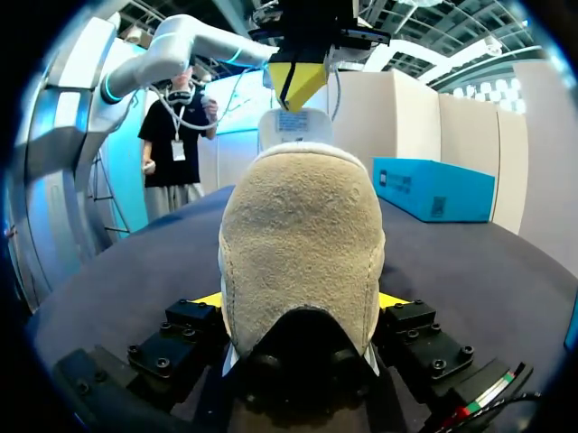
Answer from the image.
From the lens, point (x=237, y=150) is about 1.764m away.
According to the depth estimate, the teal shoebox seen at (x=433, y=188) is 0.341m from the camera.
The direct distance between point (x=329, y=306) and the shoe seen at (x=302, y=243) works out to 0.027m.
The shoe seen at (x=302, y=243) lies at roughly 0.072m from the camera.
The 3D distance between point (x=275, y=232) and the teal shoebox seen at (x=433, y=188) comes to 0.412m.
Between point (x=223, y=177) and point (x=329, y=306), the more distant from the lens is point (x=223, y=177).
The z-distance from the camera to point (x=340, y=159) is 0.075m.
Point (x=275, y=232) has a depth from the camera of 0.073m.
